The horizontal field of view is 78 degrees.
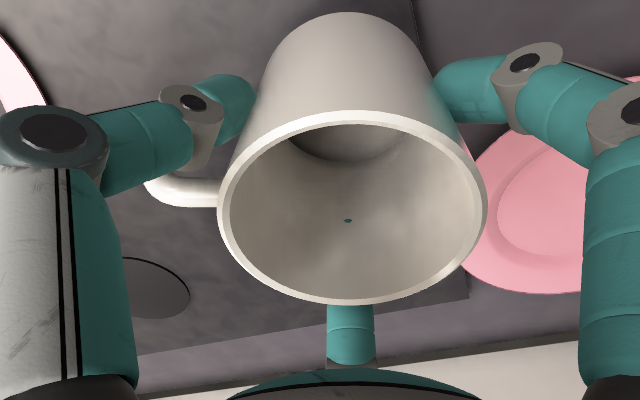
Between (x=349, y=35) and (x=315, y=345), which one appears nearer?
(x=349, y=35)

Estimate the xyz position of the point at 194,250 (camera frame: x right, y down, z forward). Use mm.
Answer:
(-135, 54, 423)

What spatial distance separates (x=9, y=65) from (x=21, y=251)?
301mm

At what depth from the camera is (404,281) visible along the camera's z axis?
0.151 m

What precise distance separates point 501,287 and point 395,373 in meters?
0.456

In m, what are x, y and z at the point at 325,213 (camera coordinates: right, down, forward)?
(0.003, 0.006, 0.188)

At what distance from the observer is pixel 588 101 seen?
0.091m

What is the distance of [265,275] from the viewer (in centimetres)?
14.5

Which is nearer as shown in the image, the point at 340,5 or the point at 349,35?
the point at 349,35

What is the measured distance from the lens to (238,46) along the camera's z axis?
0.909ft

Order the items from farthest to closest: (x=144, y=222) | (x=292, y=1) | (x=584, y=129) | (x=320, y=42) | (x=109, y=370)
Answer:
1. (x=144, y=222)
2. (x=292, y=1)
3. (x=320, y=42)
4. (x=584, y=129)
5. (x=109, y=370)

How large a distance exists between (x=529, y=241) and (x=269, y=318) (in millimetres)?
319

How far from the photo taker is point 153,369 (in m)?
0.640

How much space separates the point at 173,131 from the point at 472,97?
0.304 feet

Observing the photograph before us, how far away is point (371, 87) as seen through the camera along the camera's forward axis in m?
0.111

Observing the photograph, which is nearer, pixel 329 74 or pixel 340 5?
pixel 329 74

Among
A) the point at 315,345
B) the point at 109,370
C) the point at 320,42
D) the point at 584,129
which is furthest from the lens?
the point at 315,345

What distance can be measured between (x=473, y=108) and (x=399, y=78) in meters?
0.028

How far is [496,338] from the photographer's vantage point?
547mm

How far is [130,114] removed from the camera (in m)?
0.103

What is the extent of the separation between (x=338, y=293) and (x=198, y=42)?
8.34 inches

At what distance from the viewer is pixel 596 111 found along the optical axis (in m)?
0.088

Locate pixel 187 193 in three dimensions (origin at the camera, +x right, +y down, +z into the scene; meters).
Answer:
(-0.046, -0.002, 0.136)
